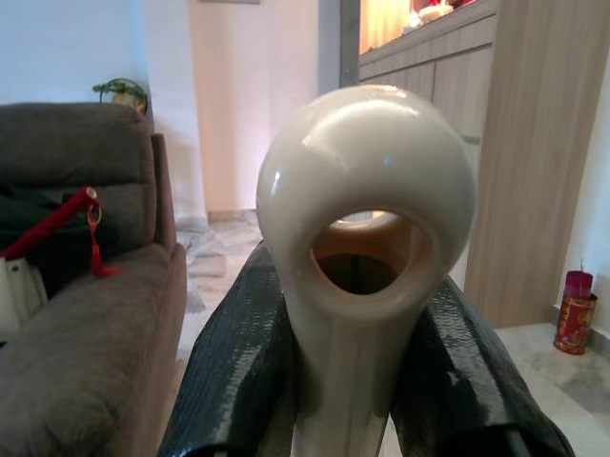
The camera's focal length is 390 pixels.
the spot at (279, 310) vs the spot at (103, 320) closest:
the spot at (279, 310)
the spot at (109, 335) range from camera:
29.4 inches
larger camera distance the spot at (95, 248) or the spot at (366, 242):
the spot at (95, 248)
the spot at (403, 360) camera depth:
2.8 inches
the spot at (366, 242) / the spot at (36, 239) distance:
36.5 inches
the spot at (36, 239) observed depth:
31.1 inches
the spot at (279, 310) / the spot at (403, 360) distance:
1.0 inches
